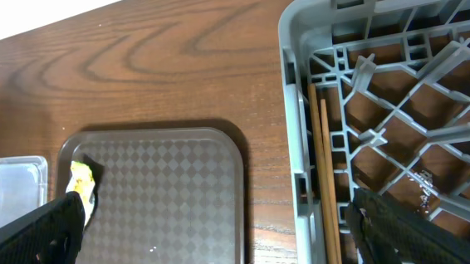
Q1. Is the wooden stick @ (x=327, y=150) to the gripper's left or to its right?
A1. right

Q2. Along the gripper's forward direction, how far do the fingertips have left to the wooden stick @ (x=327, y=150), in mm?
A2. 151

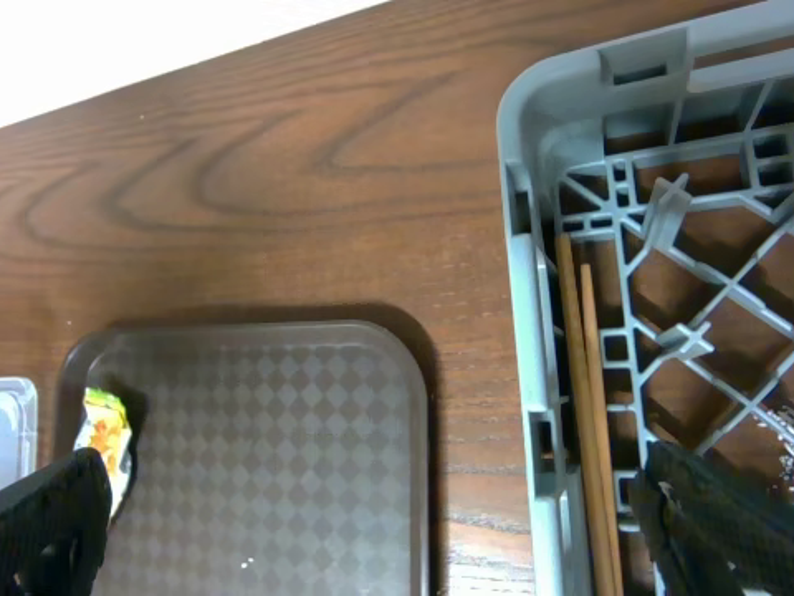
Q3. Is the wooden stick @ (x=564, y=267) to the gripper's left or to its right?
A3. right

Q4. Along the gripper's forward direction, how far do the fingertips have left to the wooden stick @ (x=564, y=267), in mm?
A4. 183

